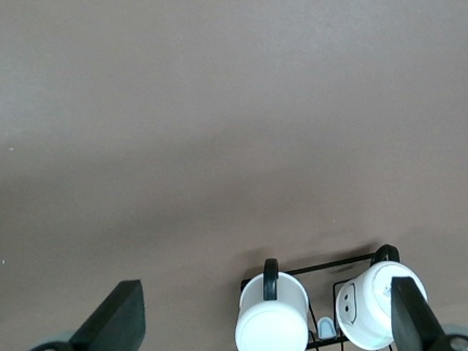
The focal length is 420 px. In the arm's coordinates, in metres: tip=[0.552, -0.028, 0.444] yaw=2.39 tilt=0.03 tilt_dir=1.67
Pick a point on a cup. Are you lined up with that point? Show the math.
Cup: pixel (273, 317)
Spot straight below the gripper: (277, 132)
Gap right in the picture ≈ -0.009 m
Gap up in the picture ≈ -0.199 m
Picture right, in the arm's axes = (cos(yaw), sin(yaw)) = (cos(2.39), sin(2.39)) = (-0.731, 0.683)
Picture up, in the arm's axes = (-sin(yaw), cos(yaw)) = (-0.683, -0.731)
Move = gap right × picture right + gap up × picture up = -0.009 × (-0.731, 0.683) + (-0.199) × (-0.683, -0.731) = (0.142, 0.139) m
Target = tip + move = (0.552, -0.028) + (0.142, 0.139) = (0.694, 0.111) m
Distance to move = √(0.142² + 0.139²) = 0.199 m
Lined up (within 0.02 m)? 0.199 ≥ 0.02, so no
